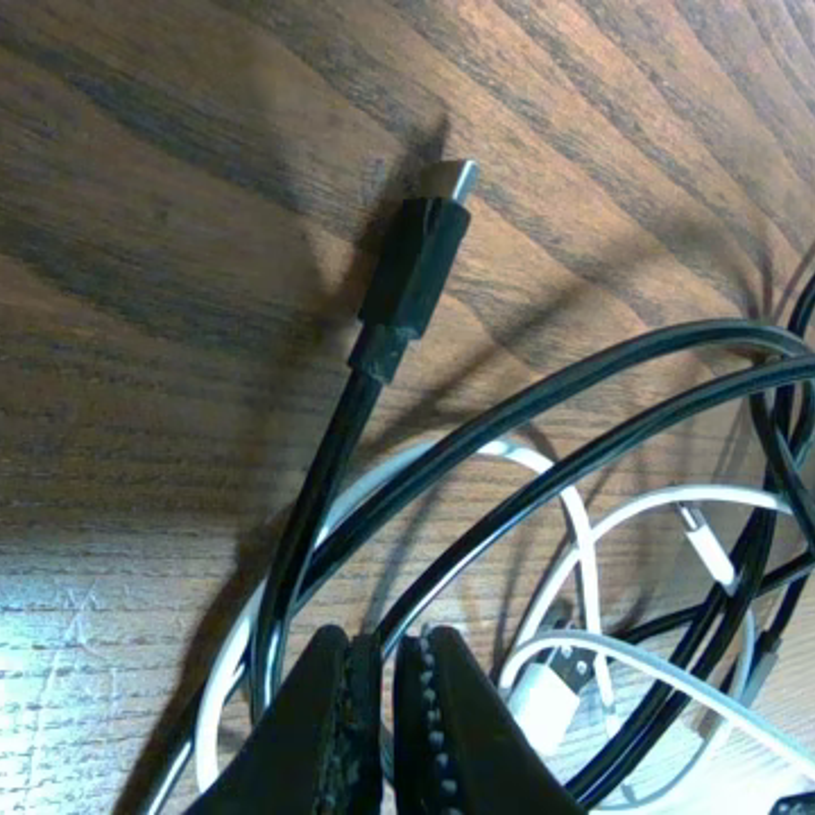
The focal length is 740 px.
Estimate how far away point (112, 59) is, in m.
0.07
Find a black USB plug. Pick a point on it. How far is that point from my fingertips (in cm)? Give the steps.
Where the fingertips would meet: pixel (382, 668), depth ≈ 9.5 cm
Black USB plug: pixel (433, 218), depth ≈ 10.1 cm
Forward = object depth − fingertip depth = 10.1 − 9.5 = 0.6 cm
Right of the fingertips ≈ 0.7 cm
Down from the fingertips ≈ -6.0 cm
Total distance = √(forward² + right² + down²) = √(0.6² + 0.7² + (-6.0)²) = 6.1 cm
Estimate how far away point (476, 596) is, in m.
0.15
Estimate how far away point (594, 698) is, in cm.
19.8
